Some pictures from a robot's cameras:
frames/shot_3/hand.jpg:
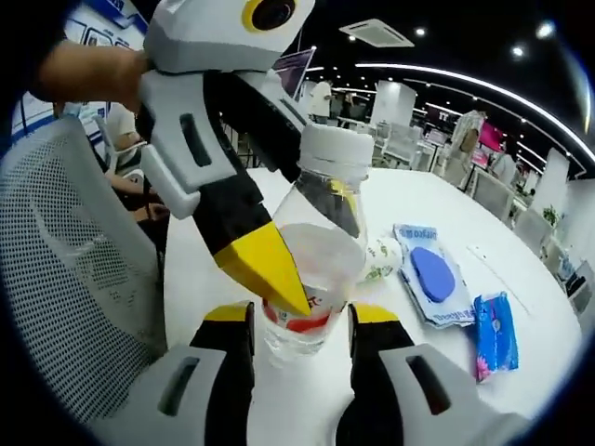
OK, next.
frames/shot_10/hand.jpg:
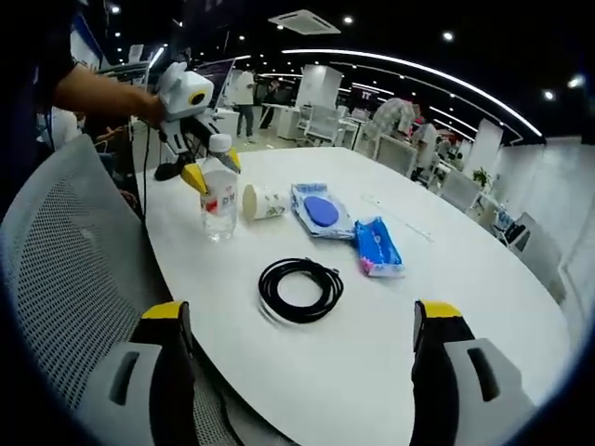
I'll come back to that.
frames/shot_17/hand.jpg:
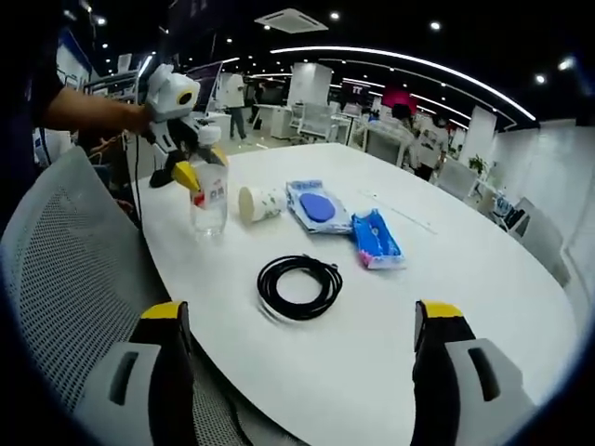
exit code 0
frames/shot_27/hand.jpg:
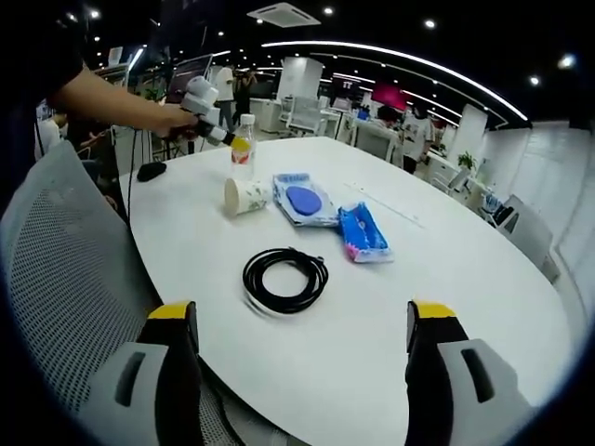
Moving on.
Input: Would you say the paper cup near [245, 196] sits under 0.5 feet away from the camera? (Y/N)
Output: N
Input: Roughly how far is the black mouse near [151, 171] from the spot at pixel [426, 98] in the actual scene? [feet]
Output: Roughly 22.0 feet in a straight line.
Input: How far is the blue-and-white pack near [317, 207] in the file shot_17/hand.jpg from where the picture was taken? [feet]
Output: Approximately 1.5 feet.
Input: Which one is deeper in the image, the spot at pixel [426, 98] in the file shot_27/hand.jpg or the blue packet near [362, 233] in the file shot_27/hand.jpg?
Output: That's the spot at pixel [426, 98] in the file shot_27/hand.jpg.
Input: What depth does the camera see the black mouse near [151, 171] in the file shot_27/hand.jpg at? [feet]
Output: 1.4 feet or so.
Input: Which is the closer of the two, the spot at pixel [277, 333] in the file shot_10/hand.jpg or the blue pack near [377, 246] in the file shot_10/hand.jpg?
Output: It looks like the spot at pixel [277, 333] in the file shot_10/hand.jpg is nearer.
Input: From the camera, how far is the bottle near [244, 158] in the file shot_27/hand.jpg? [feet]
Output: It's roughly 1.4 feet from the lens.
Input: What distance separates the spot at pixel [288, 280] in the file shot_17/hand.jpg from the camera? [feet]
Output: Estimated at 0.9 feet.
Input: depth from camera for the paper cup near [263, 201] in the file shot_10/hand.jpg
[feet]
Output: Maybe 1.2 feet.
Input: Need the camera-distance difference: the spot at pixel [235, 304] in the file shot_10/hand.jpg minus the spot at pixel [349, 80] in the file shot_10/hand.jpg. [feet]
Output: Around -15.9 feet, I think.
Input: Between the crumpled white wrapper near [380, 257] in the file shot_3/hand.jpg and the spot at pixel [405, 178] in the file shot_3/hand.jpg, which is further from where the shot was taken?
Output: I think the spot at pixel [405, 178] in the file shot_3/hand.jpg.
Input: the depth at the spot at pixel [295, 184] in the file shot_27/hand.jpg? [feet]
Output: That's 1.7 feet.
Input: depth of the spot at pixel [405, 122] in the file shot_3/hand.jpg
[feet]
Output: About 15.9 feet.
